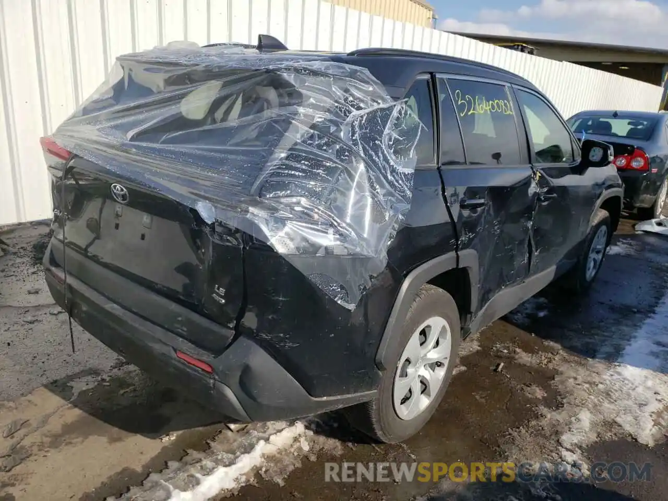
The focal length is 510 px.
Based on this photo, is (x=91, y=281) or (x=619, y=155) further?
(x=619, y=155)

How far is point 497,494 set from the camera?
7.91 ft

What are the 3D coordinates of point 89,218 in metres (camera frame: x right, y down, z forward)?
(-1.12, -0.15, 2.34)

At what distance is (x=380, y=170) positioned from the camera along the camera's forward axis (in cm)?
205

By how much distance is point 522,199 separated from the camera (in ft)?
10.1

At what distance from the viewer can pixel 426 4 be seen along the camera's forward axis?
17.9 meters

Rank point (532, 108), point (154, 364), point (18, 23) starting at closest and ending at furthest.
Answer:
point (154, 364), point (532, 108), point (18, 23)

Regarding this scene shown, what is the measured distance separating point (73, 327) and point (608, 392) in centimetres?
356

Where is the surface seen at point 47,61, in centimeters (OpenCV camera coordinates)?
(-270, -177, 481)

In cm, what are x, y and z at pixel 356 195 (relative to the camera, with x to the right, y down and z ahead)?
(9, -21, 195)

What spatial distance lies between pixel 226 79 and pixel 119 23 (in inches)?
147

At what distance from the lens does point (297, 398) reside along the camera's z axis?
195 cm

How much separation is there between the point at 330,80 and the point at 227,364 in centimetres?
118

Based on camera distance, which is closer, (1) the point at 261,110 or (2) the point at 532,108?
(1) the point at 261,110

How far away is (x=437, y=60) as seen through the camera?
2.60m

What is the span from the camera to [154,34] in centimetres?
534

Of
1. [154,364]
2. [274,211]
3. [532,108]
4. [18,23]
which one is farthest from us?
[18,23]

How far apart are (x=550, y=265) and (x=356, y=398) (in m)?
2.28

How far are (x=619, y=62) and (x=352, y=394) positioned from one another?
3774 cm

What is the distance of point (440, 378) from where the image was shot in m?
2.75

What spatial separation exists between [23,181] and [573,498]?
5178mm

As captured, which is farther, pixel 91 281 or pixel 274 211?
pixel 91 281

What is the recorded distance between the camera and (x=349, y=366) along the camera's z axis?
2.04 meters
